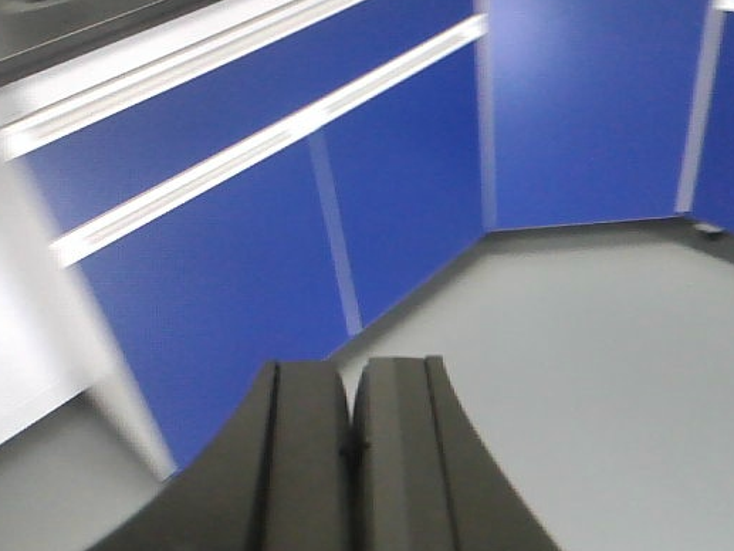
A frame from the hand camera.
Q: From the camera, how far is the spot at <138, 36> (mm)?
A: 737 millimetres
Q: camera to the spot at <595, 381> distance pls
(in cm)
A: 116.4 centimetres
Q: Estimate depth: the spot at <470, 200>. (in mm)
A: 1308 millimetres
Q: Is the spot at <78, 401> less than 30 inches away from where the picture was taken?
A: nope
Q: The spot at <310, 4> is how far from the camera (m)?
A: 0.886 metres
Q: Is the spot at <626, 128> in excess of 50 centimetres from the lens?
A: yep
